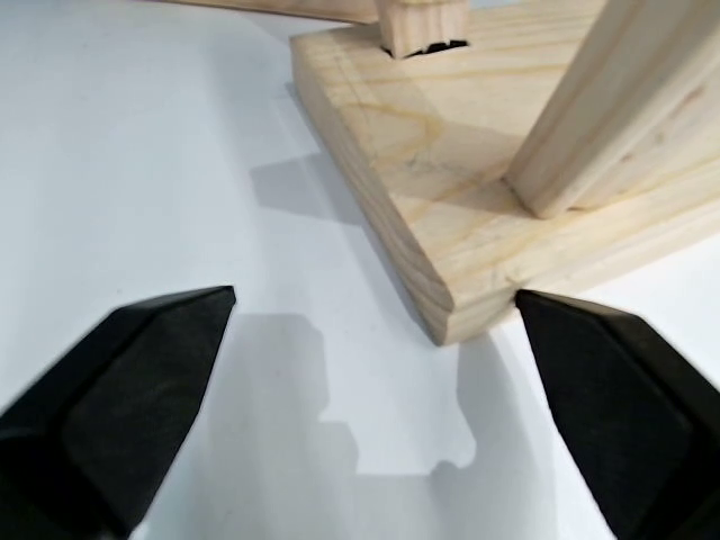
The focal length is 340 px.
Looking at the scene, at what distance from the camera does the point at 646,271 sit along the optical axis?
127mm

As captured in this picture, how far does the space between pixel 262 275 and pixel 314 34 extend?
0.119 meters

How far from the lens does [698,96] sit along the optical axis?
7.3 cm

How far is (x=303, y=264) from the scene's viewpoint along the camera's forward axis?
0.129m

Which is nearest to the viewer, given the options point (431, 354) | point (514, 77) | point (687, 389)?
point (687, 389)

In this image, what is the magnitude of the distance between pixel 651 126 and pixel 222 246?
0.133 metres

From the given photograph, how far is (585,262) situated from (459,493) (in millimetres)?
74

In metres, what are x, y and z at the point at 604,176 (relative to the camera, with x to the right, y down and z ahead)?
(0.062, -0.028, 0.089)

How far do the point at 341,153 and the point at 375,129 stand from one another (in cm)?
2.3

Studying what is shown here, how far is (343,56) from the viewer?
14.9 cm

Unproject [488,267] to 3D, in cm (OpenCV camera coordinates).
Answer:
(3.3, -0.5, 9.4)

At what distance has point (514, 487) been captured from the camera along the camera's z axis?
0.305 feet

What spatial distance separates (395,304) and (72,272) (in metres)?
0.118

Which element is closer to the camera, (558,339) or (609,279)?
(558,339)

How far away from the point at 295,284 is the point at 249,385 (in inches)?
1.50

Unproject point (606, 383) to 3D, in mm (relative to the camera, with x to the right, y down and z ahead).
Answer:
(44, 18, 63)

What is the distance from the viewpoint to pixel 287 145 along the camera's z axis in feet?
0.536

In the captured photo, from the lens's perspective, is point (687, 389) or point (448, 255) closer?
point (687, 389)

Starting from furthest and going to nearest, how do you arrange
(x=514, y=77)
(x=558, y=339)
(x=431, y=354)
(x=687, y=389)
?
1. (x=514, y=77)
2. (x=431, y=354)
3. (x=558, y=339)
4. (x=687, y=389)

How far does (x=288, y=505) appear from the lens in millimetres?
90

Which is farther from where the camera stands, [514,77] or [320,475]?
[514,77]

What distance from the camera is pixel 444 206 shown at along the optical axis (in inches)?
4.10

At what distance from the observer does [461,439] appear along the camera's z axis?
0.099 meters
